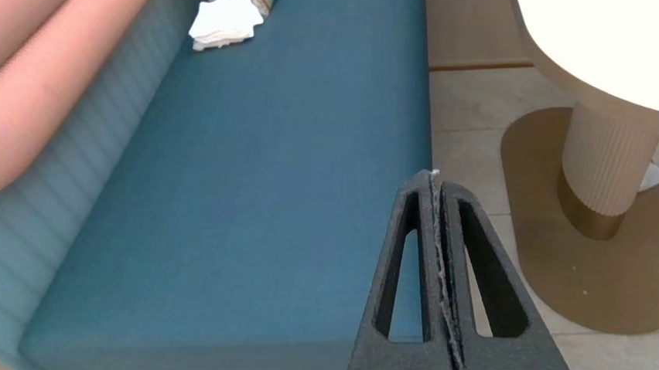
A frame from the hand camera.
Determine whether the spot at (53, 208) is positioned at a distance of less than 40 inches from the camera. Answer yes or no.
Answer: yes
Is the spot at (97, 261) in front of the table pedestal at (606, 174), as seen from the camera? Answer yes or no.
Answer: yes
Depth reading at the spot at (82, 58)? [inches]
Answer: 29.4 inches
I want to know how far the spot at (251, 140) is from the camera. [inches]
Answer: 33.2 inches
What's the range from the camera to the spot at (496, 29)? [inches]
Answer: 60.5 inches
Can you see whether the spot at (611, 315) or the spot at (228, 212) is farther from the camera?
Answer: the spot at (611, 315)
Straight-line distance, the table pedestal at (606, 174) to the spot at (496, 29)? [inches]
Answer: 28.1 inches
